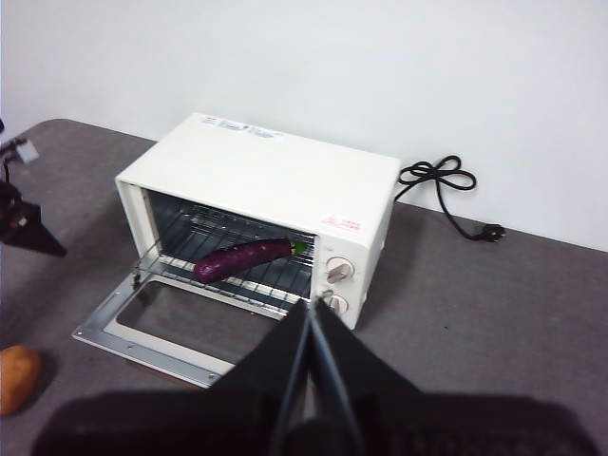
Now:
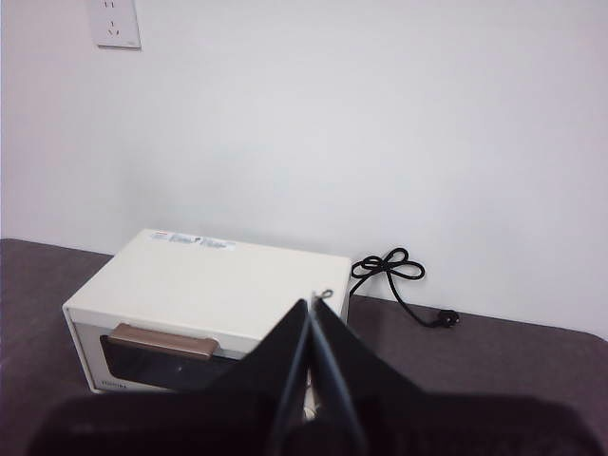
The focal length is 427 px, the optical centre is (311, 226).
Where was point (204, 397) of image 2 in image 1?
on the gripper
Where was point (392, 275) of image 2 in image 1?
[441, 184]
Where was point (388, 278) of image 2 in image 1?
[436, 187]
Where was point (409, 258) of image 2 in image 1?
[462, 168]
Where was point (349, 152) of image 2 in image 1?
[412, 43]
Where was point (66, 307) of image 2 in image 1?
[118, 179]
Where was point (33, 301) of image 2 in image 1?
[88, 179]
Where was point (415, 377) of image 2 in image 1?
[451, 284]
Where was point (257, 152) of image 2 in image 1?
[312, 38]
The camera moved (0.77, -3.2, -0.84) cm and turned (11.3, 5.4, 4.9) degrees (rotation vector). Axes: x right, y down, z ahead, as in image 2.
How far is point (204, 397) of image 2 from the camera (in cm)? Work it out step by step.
In image 1: it moves with the camera, so can't triangulate
Depth ≈ 5.7 cm
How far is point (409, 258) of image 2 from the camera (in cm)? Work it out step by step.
In image 1: (462, 168)
Lens distortion: small
Without the rotation = (462, 168) rotated by (-11.3, -5.4, -4.9) degrees = (415, 242)
Disparity in y = 242 − 258 = -16 px
Pixels from centre = 242 − 226 = 16 px
Depth = (focal length × move down − pixels from centre × move ahead) / disparity = (427 × (-3.2) − 16 × (-0.84)) / (-16) = (-1366.4 − (-13.44)) / (-16) = -1352.96 / (-16) = 84.6 cm
